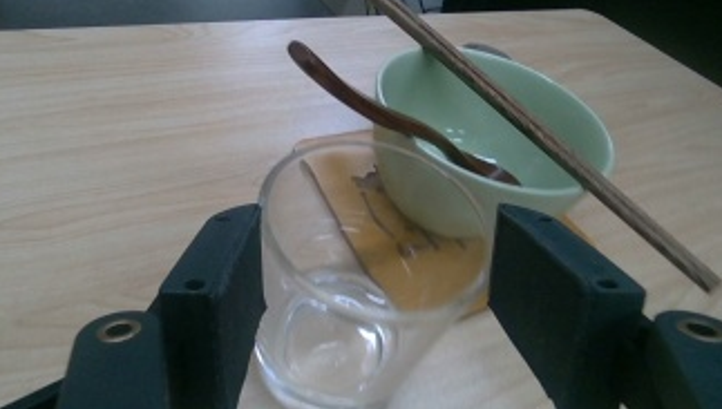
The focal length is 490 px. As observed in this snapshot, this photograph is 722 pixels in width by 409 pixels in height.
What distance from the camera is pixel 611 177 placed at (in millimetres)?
354

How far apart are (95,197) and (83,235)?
0.025 m

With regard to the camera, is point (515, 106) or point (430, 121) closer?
point (515, 106)

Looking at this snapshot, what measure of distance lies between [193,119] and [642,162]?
32.7cm

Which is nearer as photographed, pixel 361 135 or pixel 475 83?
pixel 475 83

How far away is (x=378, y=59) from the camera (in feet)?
1.321

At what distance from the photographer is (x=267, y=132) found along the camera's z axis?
30.0cm

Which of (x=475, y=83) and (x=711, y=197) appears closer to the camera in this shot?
(x=475, y=83)

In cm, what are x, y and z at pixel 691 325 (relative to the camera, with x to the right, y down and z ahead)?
(4.5, 1.7, 6.8)

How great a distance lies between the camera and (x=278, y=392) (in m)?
0.186

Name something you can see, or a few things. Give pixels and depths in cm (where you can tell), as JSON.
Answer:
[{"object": "glass", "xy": [363, 282]}, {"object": "spoon", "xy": [381, 115], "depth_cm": 18.6}]

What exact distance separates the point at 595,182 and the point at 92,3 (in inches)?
68.44

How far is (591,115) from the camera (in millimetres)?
263

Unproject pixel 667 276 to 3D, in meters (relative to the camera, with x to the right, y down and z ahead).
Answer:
(0.178, 0.042, 0.292)

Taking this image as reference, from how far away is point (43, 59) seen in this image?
301 mm

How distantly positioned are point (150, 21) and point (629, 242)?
5.213 ft

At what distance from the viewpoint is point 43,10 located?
4.657 ft

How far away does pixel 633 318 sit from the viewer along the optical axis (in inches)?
2.87
